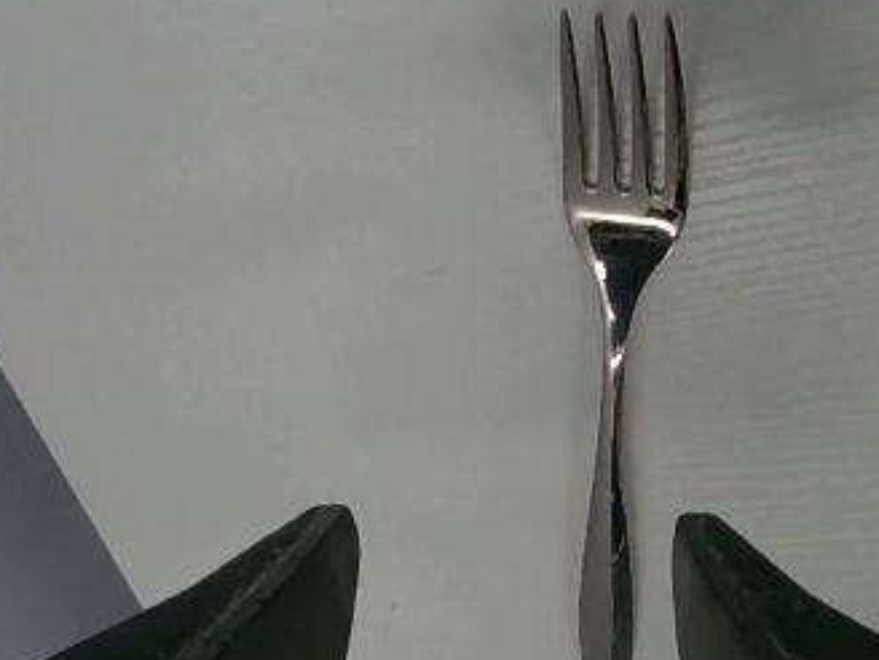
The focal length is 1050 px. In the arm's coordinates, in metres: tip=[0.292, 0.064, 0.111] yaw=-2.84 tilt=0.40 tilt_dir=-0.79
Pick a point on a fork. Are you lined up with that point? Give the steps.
Fork: at (617, 352)
Spot straight below the gripper: (612, 270)
Error right in the picture ≈ 0.002 m
Error up in the picture ≈ -0.021 m
Picture right, in the arm's axes = (cos(yaw), sin(yaw)) = (cos(-2.84), sin(-2.84)) = (-0.955, -0.297)
Picture up, in the arm's axes = (-sin(yaw), cos(yaw)) = (0.297, -0.955)
Move = error right × picture right + error up × picture up = 0.002 × (-0.955, -0.297) + (-0.021) × (0.297, -0.955) = (-0.008, 0.019) m
New position = tip + move = (0.292, 0.064) + (-0.008, 0.019) = (0.284, 0.083) m
Length of the move = √((-0.008)² + 0.019²) = 0.021 m
Lined up (within 0.02 m)? 0.021 ≥ 0.02, so no
